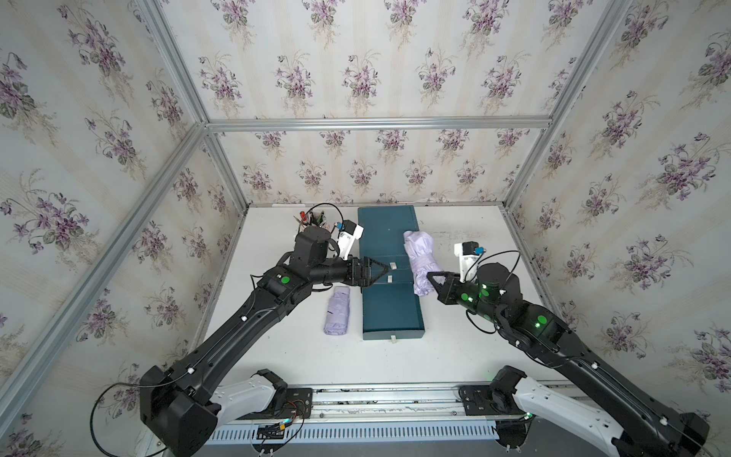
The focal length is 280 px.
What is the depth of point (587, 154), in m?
0.87
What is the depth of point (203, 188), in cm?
98.9
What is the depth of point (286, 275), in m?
0.53
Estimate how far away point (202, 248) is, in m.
0.97
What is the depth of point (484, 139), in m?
1.05
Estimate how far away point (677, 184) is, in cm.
63.8
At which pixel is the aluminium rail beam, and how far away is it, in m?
(414, 403), 0.761 m
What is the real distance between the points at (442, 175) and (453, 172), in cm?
4.5
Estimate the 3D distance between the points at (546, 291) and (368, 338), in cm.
68.8
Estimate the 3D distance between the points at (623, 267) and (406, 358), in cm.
65.0
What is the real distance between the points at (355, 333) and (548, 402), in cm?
50.7
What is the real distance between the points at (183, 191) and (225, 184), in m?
0.25
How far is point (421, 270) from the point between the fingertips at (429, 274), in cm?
2.3
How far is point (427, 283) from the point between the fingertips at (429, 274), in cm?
2.9
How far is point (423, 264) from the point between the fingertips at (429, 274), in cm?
3.0
